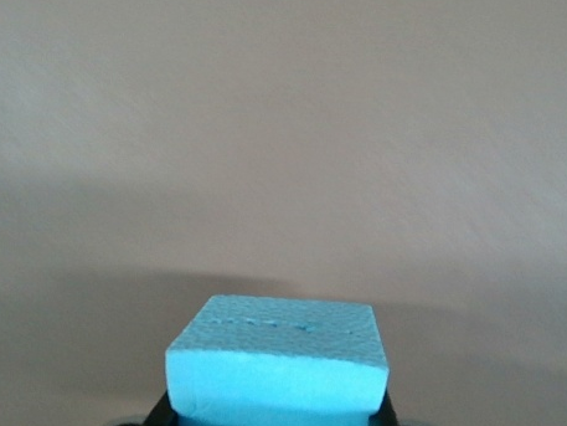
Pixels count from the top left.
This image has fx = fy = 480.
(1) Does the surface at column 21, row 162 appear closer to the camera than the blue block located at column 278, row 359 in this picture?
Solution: No
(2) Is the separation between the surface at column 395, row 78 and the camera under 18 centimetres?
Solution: No
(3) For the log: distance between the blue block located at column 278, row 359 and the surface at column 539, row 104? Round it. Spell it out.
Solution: Twenty-one centimetres
